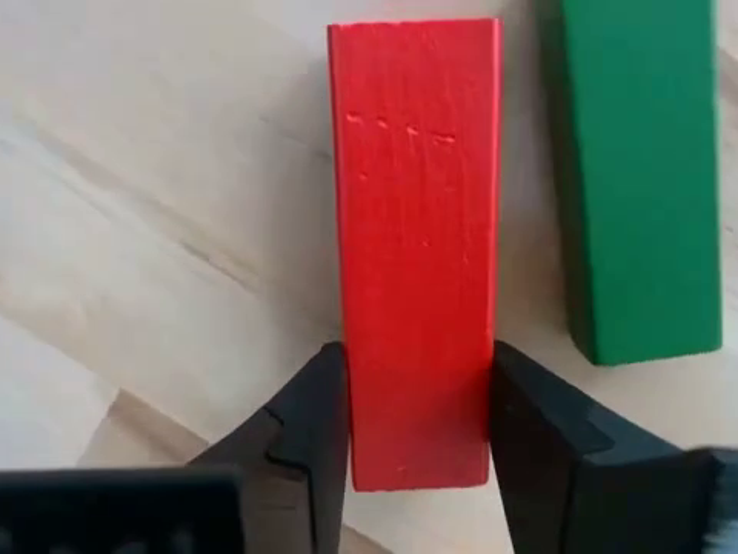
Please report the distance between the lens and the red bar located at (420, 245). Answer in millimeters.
85 mm
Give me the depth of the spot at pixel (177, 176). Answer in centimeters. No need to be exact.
10 cm
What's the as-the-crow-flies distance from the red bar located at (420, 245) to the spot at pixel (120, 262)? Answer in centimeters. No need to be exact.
6 cm
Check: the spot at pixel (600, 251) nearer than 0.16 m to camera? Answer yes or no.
yes
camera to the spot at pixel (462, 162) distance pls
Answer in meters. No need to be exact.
0.08 m
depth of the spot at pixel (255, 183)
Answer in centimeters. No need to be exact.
10 cm
